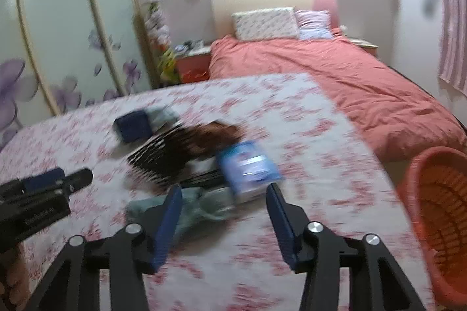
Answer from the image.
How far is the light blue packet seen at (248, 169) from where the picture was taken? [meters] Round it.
0.21 meters.

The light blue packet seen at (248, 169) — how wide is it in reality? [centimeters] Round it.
6 centimeters.

